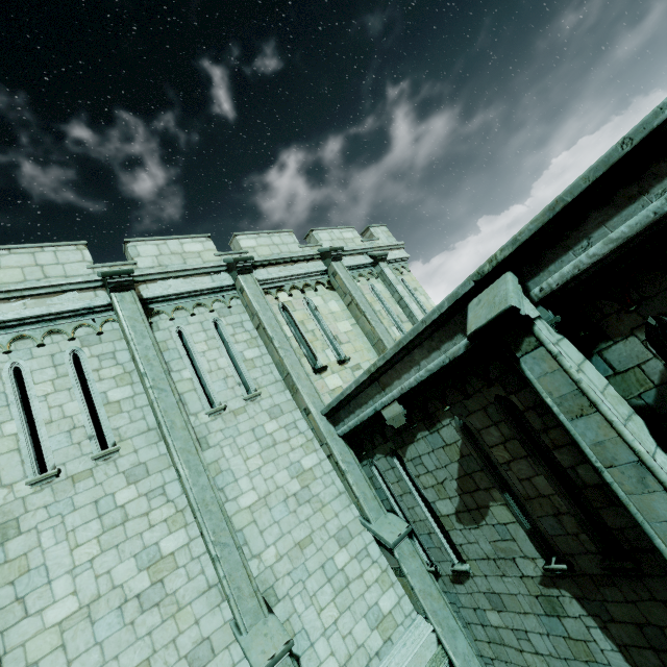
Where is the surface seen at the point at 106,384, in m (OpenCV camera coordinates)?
(-4.96, 1.11, 7.30)

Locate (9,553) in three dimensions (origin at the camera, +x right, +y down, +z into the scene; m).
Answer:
(-5.19, 3.53, 5.34)

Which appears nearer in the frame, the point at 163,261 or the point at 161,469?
the point at 161,469

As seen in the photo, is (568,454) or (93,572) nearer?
(568,454)

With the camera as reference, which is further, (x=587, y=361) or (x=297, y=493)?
(x=297, y=493)

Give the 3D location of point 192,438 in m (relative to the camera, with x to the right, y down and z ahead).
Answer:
(-2.93, 2.17, 6.92)

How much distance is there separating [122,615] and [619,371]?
813 centimetres

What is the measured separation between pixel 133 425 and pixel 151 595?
309 centimetres

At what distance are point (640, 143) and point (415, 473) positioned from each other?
624cm

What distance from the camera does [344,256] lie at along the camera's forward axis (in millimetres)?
13125

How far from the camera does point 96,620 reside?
208 inches

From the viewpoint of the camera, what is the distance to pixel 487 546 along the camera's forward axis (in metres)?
6.05

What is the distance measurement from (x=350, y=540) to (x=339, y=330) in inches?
237

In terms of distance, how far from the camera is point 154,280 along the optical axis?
892 cm

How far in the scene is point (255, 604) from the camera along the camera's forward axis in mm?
5938

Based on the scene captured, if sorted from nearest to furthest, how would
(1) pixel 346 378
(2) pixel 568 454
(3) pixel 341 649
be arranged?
(2) pixel 568 454, (3) pixel 341 649, (1) pixel 346 378

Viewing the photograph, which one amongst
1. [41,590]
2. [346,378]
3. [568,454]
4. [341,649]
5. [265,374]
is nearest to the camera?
[568,454]

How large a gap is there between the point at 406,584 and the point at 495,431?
4.32 metres

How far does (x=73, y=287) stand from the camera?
7809 millimetres

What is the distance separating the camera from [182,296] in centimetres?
911

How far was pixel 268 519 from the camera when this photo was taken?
7.08 meters

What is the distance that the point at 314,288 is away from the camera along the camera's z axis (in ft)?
38.3

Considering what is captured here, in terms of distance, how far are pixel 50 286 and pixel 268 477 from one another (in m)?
6.58
